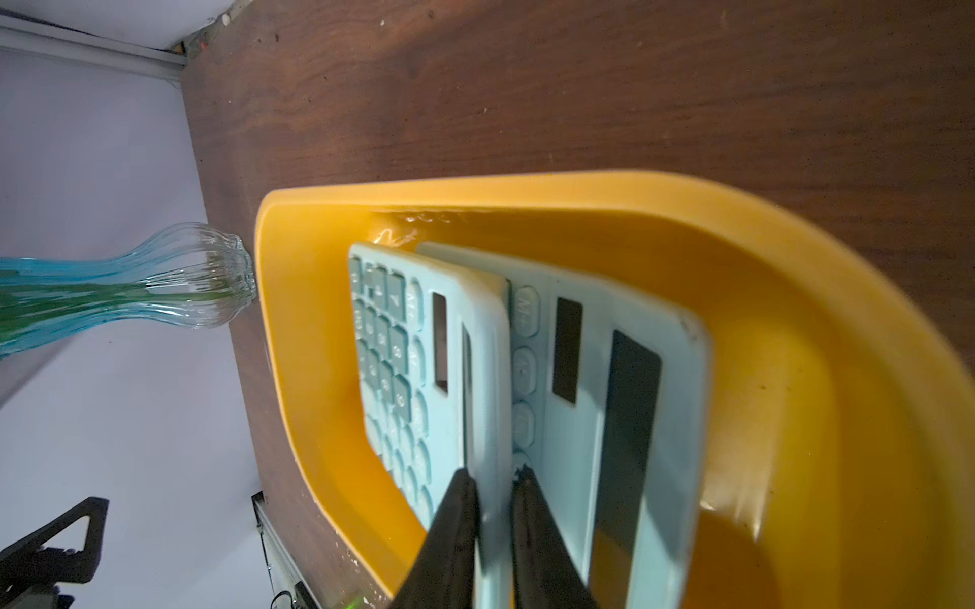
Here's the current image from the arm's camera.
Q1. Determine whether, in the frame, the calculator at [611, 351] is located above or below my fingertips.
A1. above

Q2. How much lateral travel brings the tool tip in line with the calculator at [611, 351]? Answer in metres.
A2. 0.031 m right

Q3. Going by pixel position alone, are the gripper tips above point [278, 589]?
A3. yes

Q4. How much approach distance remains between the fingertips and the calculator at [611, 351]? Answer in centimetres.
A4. 1.2 cm

